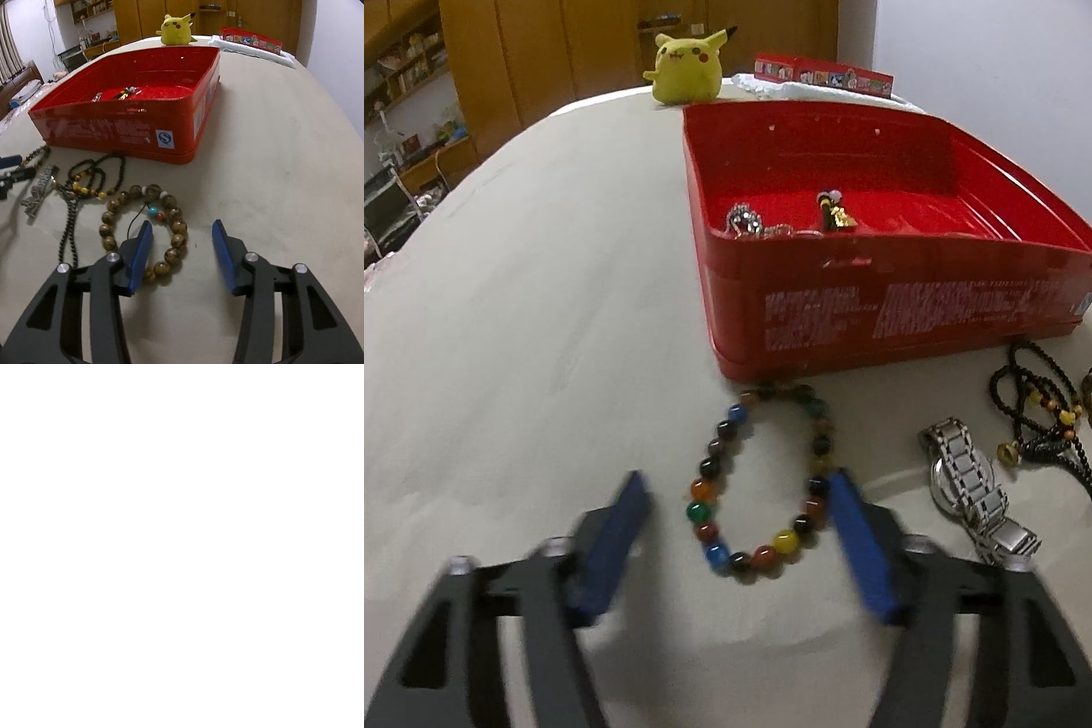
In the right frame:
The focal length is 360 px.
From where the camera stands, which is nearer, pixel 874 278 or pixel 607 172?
pixel 874 278

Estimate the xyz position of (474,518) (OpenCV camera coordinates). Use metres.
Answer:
(-0.106, 0.062, 0.111)

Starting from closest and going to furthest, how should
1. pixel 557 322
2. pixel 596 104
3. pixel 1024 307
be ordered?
pixel 1024 307 < pixel 557 322 < pixel 596 104

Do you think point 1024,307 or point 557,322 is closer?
point 1024,307

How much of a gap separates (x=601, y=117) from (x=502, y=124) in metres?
1.747

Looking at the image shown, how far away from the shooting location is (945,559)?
0.063 m

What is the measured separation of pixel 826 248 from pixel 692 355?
79 millimetres

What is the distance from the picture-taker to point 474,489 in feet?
0.390

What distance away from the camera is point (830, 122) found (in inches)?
9.99

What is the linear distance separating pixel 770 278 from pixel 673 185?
0.216 m

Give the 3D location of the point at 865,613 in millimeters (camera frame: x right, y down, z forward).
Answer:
(43, 79, 87)

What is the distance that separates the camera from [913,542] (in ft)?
0.235

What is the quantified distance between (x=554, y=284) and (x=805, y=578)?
20.3cm

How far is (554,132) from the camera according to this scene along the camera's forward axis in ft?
1.680

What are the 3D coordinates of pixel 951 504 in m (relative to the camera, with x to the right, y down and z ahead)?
(0.081, 0.050, 0.105)

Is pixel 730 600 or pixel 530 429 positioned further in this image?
pixel 530 429

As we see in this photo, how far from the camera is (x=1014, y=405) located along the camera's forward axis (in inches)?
5.10

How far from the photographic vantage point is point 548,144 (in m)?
0.450

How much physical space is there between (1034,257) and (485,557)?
25.6 centimetres

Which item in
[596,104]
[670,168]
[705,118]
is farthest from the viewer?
[596,104]

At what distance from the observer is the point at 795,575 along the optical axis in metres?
0.098

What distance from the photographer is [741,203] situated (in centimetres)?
24.7

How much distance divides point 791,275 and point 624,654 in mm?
132
